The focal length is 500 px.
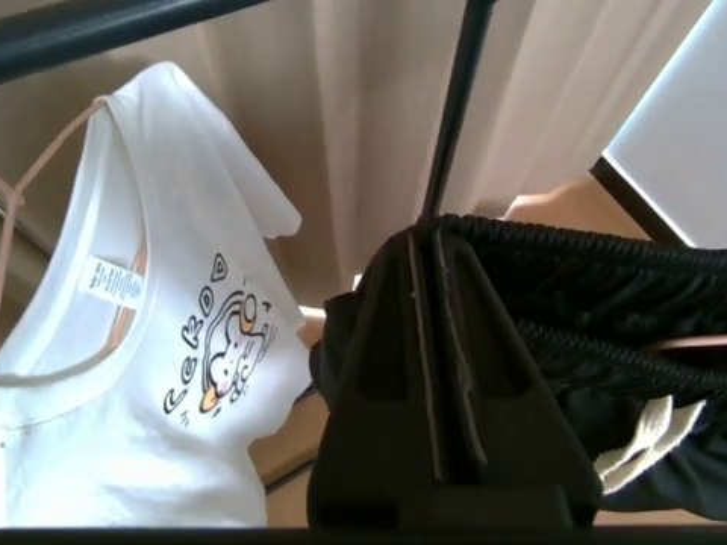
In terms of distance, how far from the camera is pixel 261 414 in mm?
825

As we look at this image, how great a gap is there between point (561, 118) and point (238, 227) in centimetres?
93.7

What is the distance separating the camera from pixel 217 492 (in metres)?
0.588

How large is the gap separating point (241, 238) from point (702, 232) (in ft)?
4.689

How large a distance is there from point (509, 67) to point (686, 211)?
93.6cm

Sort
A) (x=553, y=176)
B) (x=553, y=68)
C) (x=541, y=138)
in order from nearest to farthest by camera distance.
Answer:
(x=553, y=68), (x=541, y=138), (x=553, y=176)

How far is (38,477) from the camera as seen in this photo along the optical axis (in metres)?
0.333

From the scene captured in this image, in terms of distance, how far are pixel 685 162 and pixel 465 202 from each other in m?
0.678

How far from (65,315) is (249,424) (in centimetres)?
51.8

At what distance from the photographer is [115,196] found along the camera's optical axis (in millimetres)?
341

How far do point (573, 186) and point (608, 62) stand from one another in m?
0.686

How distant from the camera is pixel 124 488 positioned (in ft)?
1.364

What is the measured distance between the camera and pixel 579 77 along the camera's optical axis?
1050mm

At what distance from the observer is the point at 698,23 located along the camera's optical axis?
1163 mm

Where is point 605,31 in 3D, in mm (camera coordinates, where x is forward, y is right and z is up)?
(940, 475, 475)

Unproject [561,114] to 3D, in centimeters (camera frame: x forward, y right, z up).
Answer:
(116.1, 47.6, 38.1)

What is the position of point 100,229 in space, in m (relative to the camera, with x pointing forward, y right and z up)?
(0.333, -0.173, 0.029)

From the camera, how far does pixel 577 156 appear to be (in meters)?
1.487

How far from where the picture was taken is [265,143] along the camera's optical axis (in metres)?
0.697

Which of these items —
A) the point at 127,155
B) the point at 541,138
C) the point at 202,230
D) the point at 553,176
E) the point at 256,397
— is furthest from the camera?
the point at 553,176

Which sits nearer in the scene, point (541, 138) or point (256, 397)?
point (256, 397)

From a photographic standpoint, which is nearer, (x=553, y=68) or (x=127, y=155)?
(x=127, y=155)

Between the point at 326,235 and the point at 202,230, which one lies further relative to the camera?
the point at 326,235
